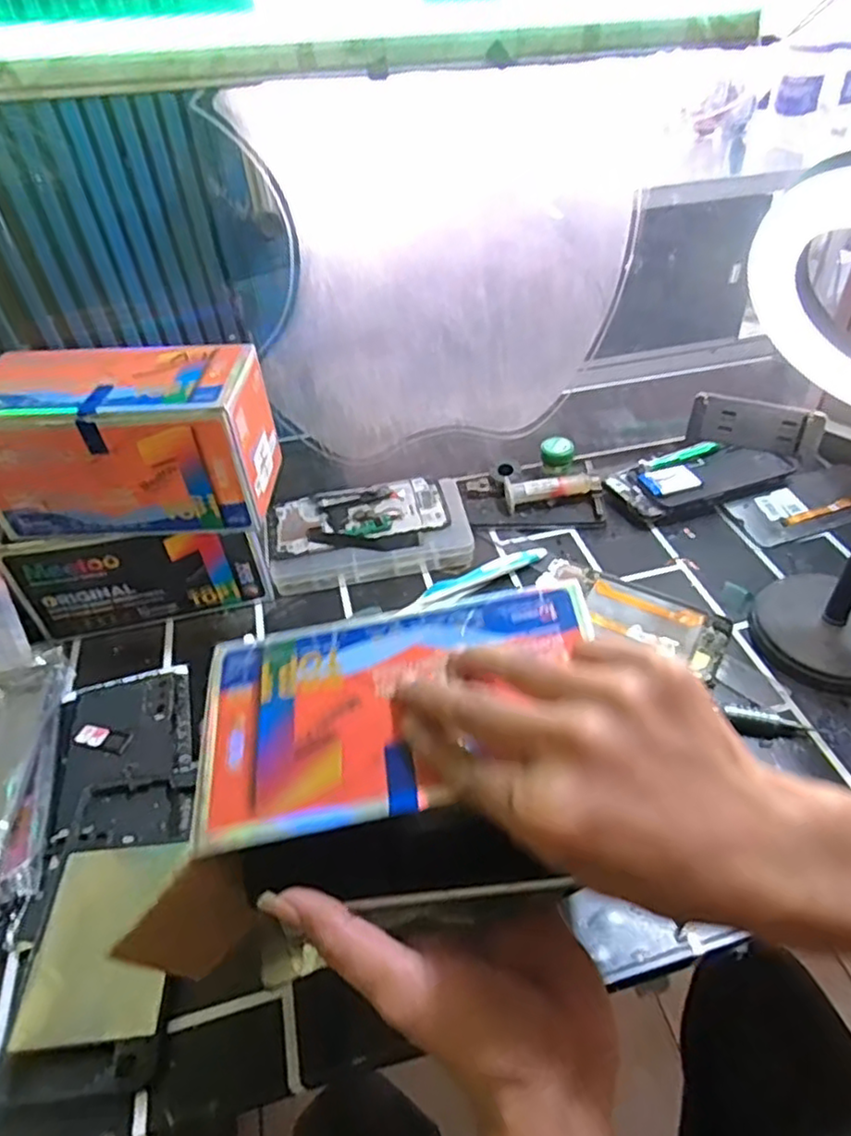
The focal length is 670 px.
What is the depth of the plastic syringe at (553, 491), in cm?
61.9
